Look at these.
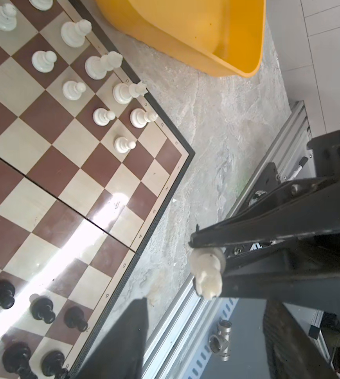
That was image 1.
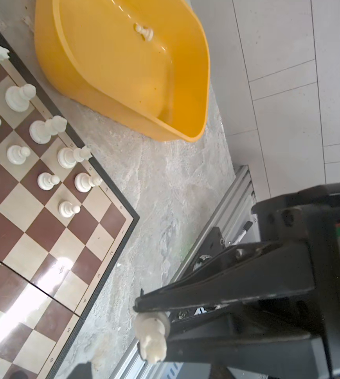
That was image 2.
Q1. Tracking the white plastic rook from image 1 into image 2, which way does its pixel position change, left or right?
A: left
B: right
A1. A

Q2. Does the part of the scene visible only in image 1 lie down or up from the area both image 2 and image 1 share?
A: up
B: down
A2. B

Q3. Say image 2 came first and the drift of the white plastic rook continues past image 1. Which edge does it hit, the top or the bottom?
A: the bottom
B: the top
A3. B

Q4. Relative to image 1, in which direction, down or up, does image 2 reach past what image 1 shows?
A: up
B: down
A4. A

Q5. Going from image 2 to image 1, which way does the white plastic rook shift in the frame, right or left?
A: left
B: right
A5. B

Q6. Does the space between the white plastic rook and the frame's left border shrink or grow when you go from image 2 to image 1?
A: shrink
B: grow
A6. B

